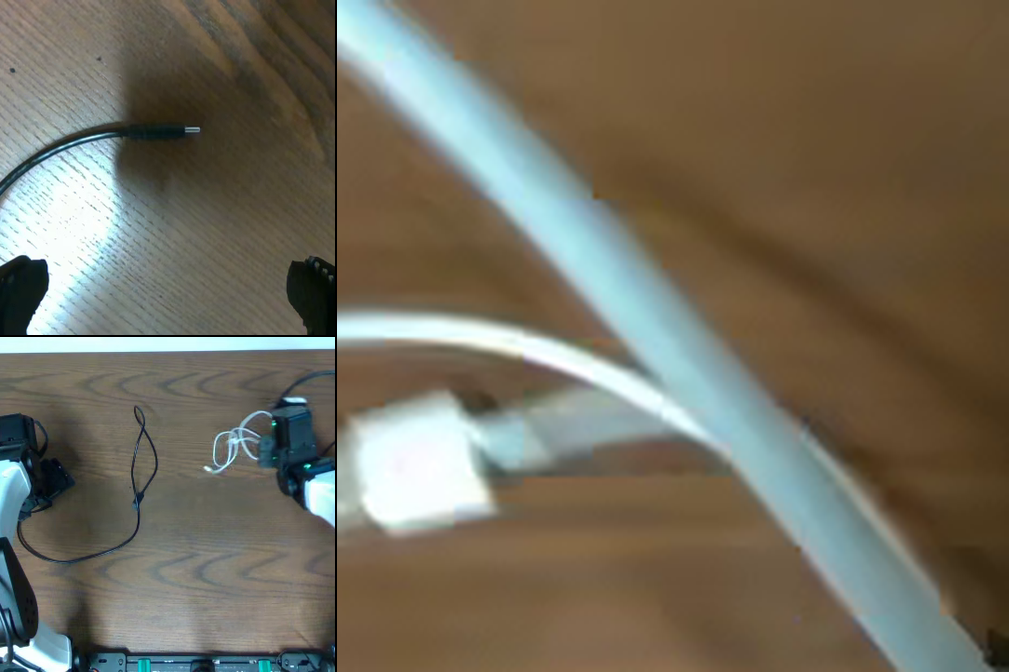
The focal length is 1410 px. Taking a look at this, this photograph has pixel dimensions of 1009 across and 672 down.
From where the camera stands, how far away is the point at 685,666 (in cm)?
18.7

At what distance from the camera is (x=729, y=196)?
0.205 metres

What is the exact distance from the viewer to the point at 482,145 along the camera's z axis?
8.51 inches

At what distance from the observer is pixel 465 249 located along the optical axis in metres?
0.212

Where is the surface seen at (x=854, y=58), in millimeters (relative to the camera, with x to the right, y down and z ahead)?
(26, -41, 206)

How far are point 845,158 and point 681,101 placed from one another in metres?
0.026

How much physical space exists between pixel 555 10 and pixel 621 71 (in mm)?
15

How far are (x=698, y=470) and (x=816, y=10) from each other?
0.230 ft

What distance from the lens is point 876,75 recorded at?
204 millimetres

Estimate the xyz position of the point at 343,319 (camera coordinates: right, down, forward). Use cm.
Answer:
(-4.3, -0.3, 21.3)

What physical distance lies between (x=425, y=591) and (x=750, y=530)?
0.042 metres

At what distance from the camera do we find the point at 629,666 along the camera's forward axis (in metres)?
0.189

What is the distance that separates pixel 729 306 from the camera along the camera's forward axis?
20.0cm

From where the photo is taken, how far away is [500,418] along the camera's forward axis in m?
0.203

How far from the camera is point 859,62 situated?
0.206 metres

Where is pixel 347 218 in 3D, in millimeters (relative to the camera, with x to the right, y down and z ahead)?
(-44, -17, 218)

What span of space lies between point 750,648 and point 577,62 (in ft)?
0.292
